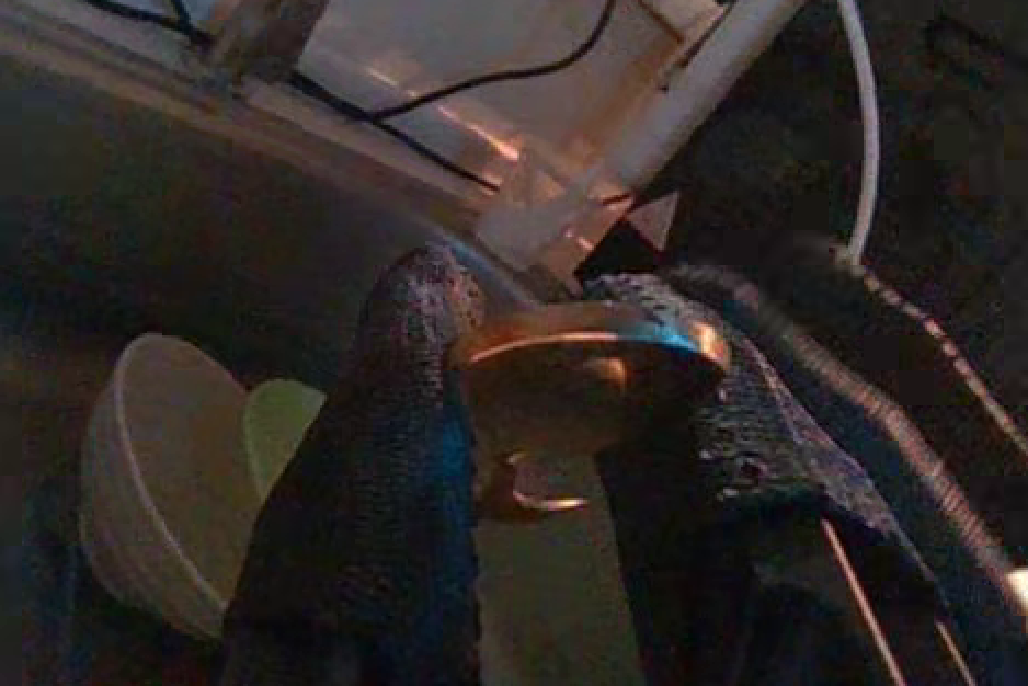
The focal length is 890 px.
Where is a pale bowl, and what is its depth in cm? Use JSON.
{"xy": [167, 470], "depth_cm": 41.6}
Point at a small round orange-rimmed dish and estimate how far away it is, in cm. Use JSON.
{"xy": [584, 360], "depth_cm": 7.5}
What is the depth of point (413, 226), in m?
0.567
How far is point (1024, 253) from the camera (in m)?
0.468
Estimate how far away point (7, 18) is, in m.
0.387
